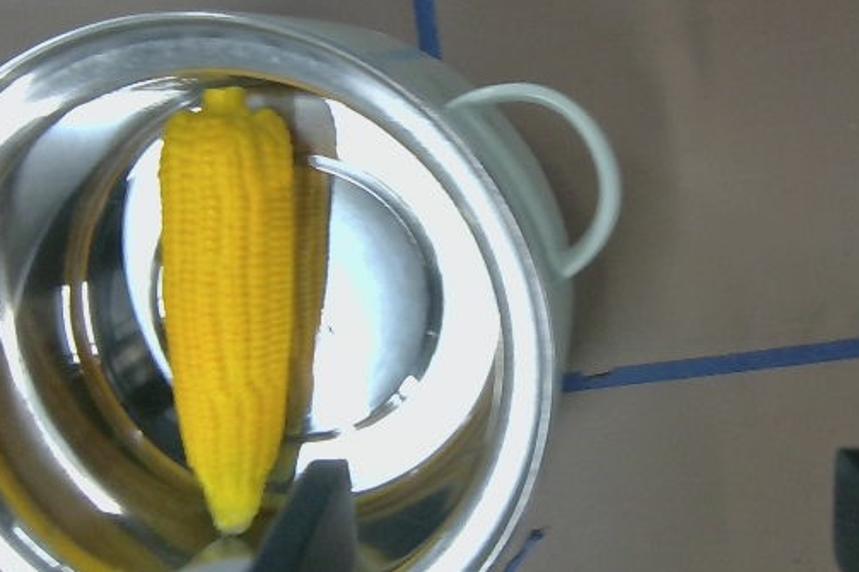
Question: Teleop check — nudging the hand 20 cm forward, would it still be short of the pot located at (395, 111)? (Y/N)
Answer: N

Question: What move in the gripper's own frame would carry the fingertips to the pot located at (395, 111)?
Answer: The fingertips will meet the pot located at (395, 111) after a gripper-frame move of 56 mm to the left, 72 mm up and 105 mm forward.

